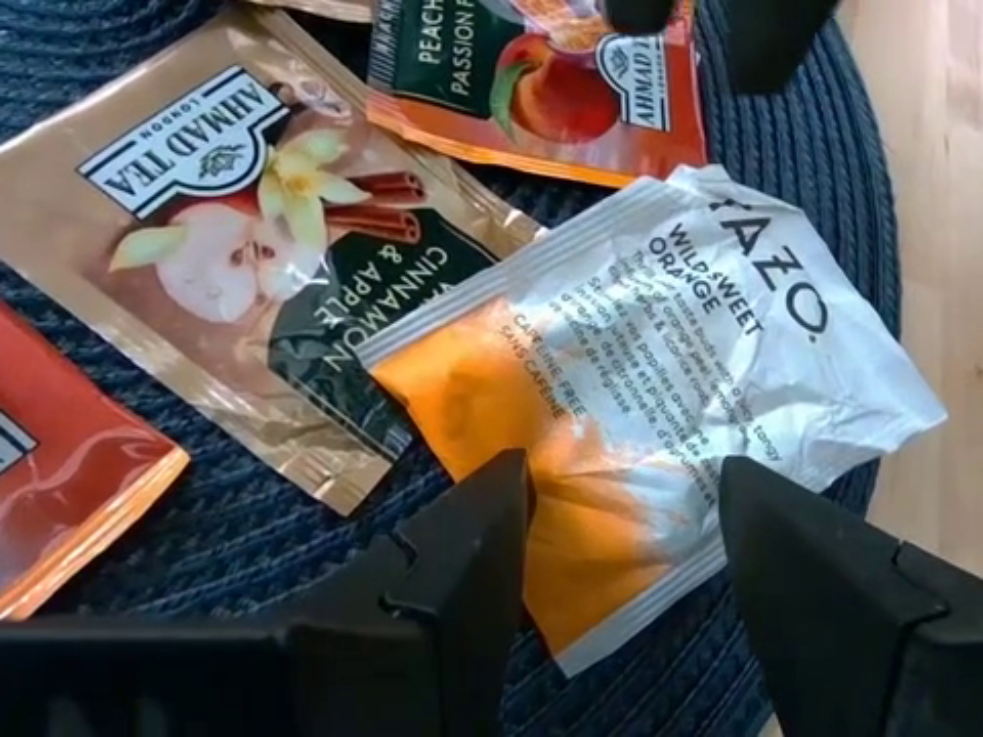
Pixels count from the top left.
Prompt: pointing at the orange peach sachet at (560, 93): required horizontal and vertical move
Answer in a sentence.
Response: Translate 1.3 centimeters left and 6.3 centimeters up.

Prompt: To center the gripper's aim on the red sachet at (7, 482), which vertical direction in the camera picture? Tell me briefly.
Response: In the picture, up.

Prompt: Which way should I jog the tool to line it up with the red sachet at (7, 482), left or right? Tell me briefly.
Response: My answer: left.

Prompt: Tell me how much farther the gripper must advance to line up with the orange peach sachet at (560, 93). Tell me briefly.
Response: Looks like 4.5 centimeters.

